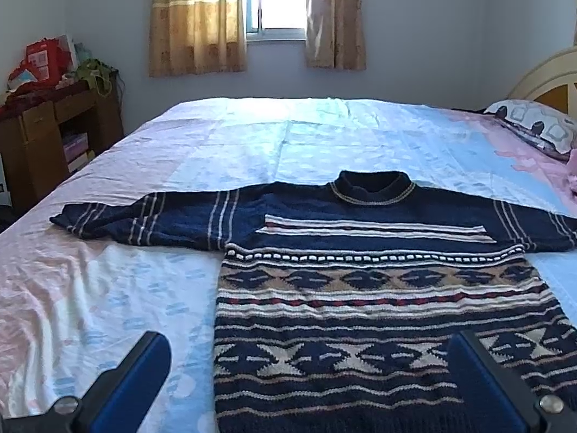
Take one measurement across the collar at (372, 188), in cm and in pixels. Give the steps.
Actual size: about 16.2 cm
Opposite edges: (331, 188), (414, 189)
Size in pixels = sqrt((414 - 331)^2 + (189 - 188)^2) = 83 px
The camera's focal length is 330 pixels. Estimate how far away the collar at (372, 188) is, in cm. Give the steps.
Depth = focal length * actual size / size in pixels = 330 * 16.2 / 83 = 64.4 cm
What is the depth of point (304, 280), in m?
0.420
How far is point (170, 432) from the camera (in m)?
0.245
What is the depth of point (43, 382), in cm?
25.7
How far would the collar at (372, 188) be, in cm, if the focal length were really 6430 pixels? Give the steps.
Depth = focal length * actual size / size in pixels = 6430 * 16.2 / 83 = 1255.0 cm
